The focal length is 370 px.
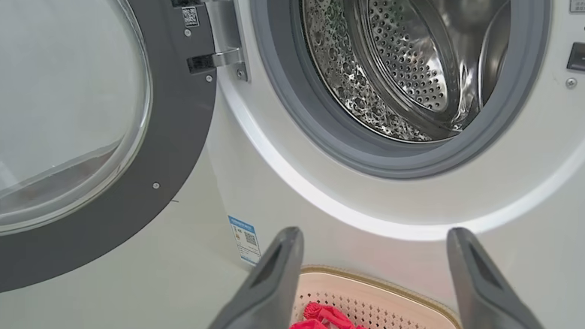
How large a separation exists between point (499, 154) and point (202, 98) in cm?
32.3

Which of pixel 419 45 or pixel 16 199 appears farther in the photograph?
pixel 419 45

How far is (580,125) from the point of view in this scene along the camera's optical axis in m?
0.26

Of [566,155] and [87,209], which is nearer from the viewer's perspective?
[566,155]

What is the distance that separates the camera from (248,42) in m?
0.45

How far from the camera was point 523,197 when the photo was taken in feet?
1.01

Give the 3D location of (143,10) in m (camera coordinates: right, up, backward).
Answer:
(-0.137, 0.142, -0.384)

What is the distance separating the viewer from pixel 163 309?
638 millimetres

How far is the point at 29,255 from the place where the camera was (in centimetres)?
39.0

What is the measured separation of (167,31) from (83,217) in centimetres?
20.6

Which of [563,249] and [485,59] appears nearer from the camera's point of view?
[563,249]

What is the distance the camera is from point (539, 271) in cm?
31.2

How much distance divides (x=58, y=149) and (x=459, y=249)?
1.272ft

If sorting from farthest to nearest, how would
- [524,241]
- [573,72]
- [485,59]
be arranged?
[485,59] > [524,241] > [573,72]

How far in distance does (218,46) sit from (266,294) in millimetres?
415

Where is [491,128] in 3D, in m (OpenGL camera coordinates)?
(0.173, 0.033, -0.304)

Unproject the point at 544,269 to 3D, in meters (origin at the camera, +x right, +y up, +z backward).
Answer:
(0.237, -0.098, -0.308)

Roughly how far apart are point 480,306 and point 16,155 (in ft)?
1.31

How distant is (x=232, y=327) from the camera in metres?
0.07

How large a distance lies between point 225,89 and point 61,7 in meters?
0.19

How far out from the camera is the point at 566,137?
26.6cm

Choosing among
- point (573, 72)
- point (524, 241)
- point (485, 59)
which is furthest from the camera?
point (485, 59)

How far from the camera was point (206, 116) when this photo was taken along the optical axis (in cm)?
45.6
